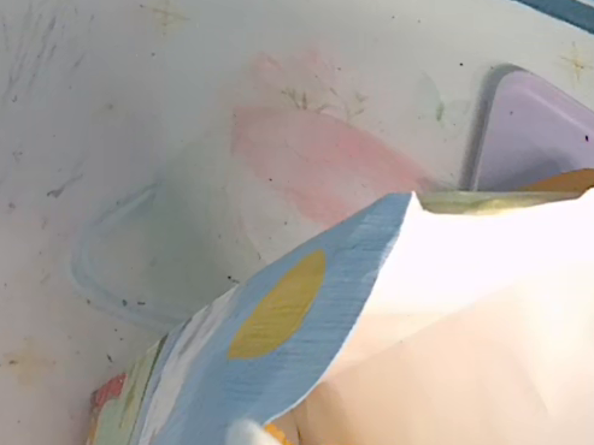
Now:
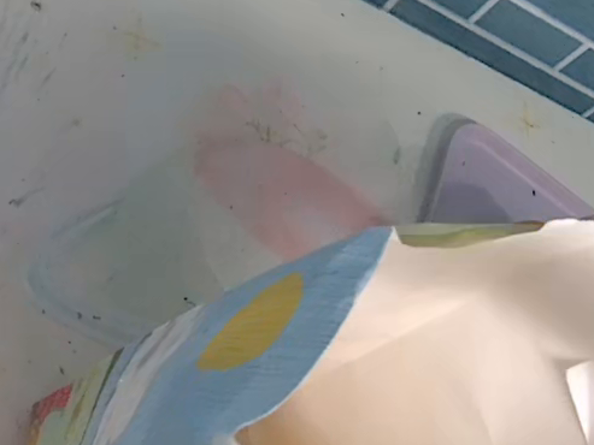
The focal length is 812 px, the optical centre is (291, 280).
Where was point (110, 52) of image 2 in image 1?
[139, 31]
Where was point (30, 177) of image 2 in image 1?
[67, 166]
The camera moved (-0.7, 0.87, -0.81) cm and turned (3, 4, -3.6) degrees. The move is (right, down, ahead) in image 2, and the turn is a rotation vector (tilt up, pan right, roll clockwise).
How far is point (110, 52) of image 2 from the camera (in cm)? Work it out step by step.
Match in image 1: (139, 31)
Lens distortion: small, but non-square pixels can throw off triangulation
Depth by eye ≈ 49.2 cm
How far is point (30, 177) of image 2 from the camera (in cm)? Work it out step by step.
Match in image 1: (67, 166)
Lens distortion: small, but non-square pixels can throw off triangulation
Depth by eye ≈ 43.9 cm
